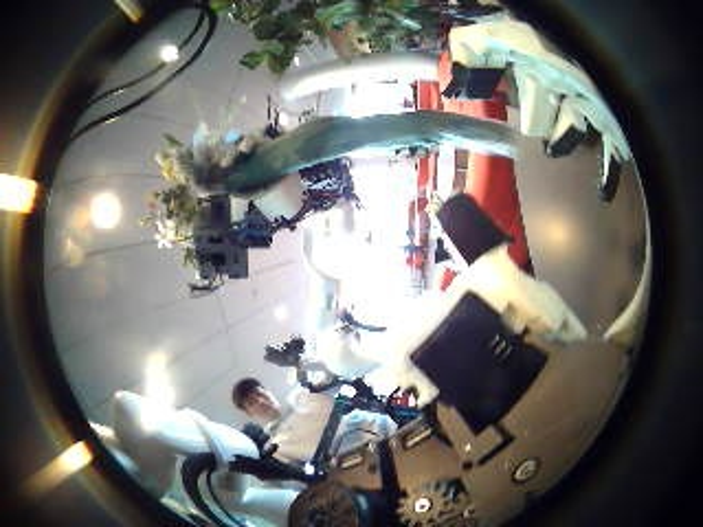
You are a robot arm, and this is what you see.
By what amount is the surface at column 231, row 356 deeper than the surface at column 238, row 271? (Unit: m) 1.37
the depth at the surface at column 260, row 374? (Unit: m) 1.94
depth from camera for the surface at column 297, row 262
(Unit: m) 2.81
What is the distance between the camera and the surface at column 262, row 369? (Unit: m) 1.99
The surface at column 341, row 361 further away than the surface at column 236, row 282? No
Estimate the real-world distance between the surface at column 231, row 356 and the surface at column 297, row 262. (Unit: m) 1.77
